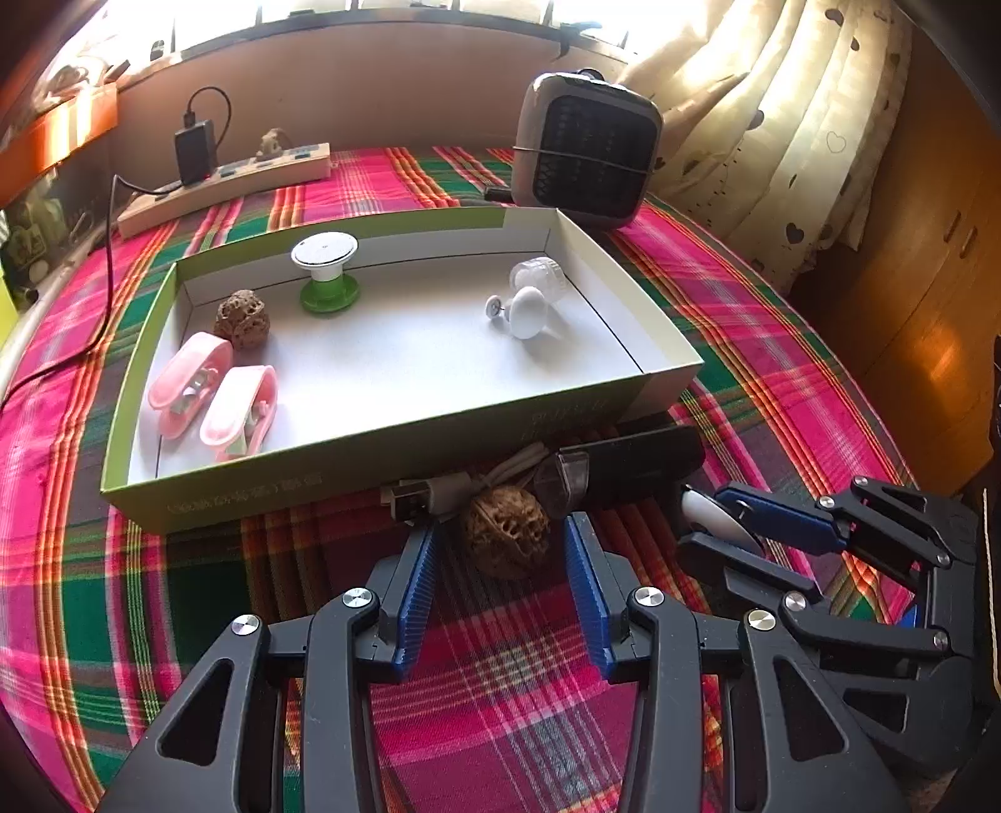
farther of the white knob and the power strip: the power strip
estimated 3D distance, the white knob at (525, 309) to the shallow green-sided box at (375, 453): 10 cm
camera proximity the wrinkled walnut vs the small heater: the wrinkled walnut
